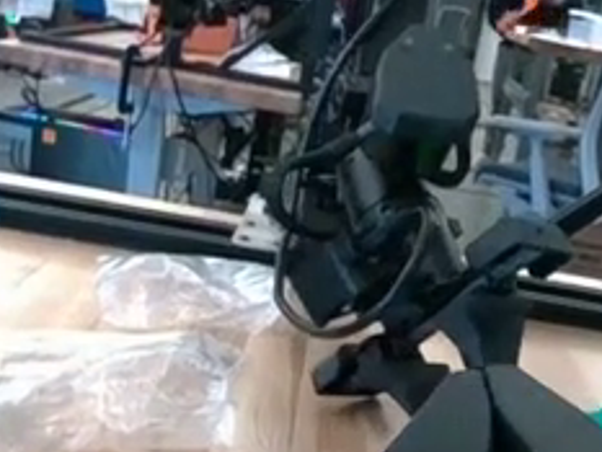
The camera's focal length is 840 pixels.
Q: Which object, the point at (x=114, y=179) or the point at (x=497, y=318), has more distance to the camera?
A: The point at (x=114, y=179).
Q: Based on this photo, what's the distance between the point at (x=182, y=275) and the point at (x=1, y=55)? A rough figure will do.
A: 1.8m.
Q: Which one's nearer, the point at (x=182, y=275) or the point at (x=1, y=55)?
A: The point at (x=182, y=275).
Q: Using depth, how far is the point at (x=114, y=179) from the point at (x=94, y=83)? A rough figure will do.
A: 0.3m.
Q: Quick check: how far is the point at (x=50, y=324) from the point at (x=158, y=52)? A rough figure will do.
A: 1.8m.
